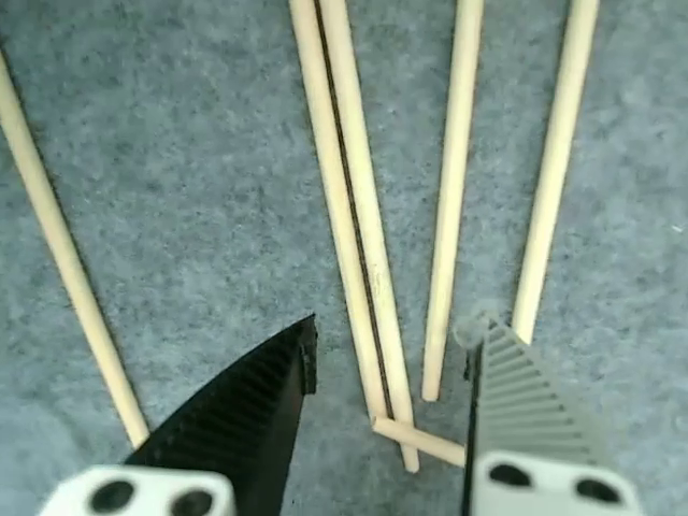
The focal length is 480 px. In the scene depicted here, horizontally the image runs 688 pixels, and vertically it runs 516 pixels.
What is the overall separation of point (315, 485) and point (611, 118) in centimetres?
13.2

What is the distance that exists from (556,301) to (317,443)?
0.266ft

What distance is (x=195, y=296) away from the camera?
136 mm

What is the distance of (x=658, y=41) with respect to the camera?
0.347 ft

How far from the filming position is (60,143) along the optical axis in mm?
126

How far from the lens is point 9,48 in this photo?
120 millimetres

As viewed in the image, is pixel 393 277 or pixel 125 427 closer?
pixel 393 277

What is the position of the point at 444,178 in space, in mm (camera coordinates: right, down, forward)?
(24, -19, 118)

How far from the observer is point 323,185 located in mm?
123

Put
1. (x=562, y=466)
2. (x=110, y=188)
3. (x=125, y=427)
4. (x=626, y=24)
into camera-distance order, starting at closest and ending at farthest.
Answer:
(x=562, y=466) < (x=626, y=24) < (x=110, y=188) < (x=125, y=427)

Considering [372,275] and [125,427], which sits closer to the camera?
[372,275]

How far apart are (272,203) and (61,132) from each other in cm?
5.7

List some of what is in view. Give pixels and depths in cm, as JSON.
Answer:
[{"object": "single stick", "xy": [454, 192], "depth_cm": 11.8}, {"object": "short crossing stick", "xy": [419, 441], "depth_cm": 14.2}]

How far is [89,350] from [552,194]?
13.6 centimetres

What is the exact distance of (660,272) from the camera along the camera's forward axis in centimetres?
12.2

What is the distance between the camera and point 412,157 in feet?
0.388

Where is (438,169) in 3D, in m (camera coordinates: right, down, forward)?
(0.023, -0.021, 0.119)

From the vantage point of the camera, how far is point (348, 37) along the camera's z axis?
11.1 centimetres
